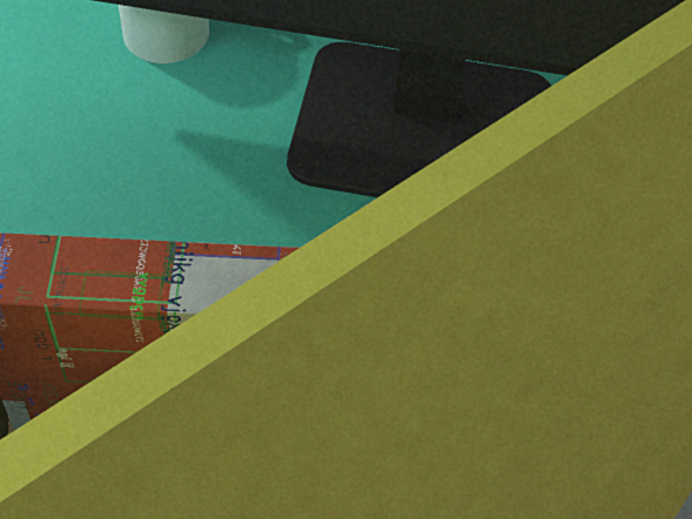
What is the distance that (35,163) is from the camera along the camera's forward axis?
3.513 ft

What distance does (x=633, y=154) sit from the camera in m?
0.594

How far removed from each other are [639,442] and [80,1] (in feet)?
2.169

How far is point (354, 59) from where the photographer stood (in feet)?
3.744

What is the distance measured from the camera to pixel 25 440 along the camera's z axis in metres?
0.427

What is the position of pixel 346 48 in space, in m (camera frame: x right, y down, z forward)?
(0.000, -0.195, 1.148)

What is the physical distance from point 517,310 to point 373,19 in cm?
43.3

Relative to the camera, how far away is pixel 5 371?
839 mm

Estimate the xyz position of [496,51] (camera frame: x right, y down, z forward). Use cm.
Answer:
(12.2, -16.9, 100.7)

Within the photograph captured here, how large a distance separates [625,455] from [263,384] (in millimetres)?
680

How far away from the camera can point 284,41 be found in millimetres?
1165

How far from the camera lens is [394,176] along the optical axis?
3.492 feet

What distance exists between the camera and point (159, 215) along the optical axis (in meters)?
1.044

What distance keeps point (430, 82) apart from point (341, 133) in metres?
0.090

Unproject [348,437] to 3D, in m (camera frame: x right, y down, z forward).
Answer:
(0.001, 0.085, 0.597)

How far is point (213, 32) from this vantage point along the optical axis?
3.834 ft
